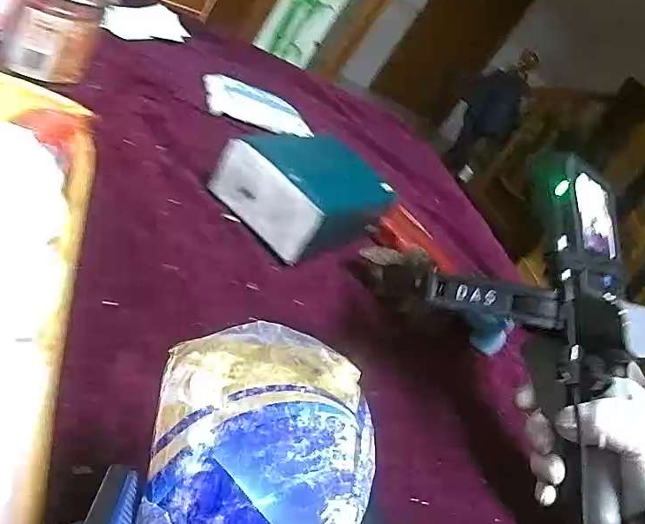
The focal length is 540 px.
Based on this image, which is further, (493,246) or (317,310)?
(493,246)

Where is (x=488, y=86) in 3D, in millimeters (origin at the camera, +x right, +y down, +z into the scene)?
(1058, -1114, 3175)

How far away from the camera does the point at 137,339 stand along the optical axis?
0.247 meters

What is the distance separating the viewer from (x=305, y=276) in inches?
15.05

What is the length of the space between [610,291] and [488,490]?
14.8cm

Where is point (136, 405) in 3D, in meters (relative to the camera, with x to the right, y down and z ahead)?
(-0.080, 0.061, 0.218)

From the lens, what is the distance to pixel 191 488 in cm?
9.1

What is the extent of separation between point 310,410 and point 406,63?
5127 mm

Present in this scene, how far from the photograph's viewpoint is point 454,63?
479.6 centimetres

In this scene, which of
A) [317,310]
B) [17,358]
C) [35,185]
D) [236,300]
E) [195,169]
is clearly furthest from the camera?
[195,169]

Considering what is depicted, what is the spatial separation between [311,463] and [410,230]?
1.423 ft

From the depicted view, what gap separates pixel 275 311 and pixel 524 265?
2361 millimetres

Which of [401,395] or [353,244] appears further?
[353,244]

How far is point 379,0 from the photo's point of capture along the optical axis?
4.343 feet

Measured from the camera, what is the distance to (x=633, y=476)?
0.260m

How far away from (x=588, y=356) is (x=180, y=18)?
67.0 cm

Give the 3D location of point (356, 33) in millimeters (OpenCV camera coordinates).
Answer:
(110, -622, 1387)

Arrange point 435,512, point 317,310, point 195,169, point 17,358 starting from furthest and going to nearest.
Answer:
point 195,169 > point 317,310 > point 435,512 > point 17,358

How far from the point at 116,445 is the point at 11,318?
0.068m

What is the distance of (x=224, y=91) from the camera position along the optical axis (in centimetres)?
55.9

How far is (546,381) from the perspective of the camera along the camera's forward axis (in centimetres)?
29.6

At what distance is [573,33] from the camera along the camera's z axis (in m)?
4.382

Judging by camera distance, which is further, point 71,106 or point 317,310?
point 317,310
